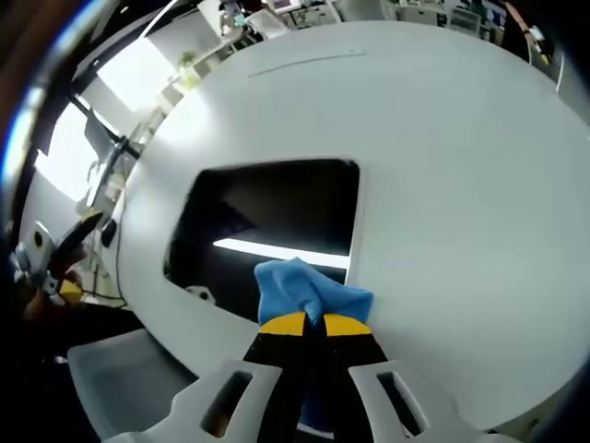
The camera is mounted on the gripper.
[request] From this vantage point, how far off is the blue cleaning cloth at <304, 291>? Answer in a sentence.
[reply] It's roughly 11.4 cm from the lens.
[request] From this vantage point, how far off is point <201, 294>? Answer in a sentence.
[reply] It's roughly 17.2 cm from the lens.
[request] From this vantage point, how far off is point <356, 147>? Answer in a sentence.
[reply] It's roughly 18.3 cm from the lens.
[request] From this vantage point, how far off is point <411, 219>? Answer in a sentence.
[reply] It's roughly 14.0 cm from the lens.
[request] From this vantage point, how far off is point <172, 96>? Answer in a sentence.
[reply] It's roughly 296.8 cm from the lens.
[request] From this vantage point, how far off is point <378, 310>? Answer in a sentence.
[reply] It's roughly 12.4 cm from the lens.
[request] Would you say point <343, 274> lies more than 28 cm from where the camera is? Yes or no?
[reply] no
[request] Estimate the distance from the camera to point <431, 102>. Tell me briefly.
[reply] Depth: 17.6 cm.
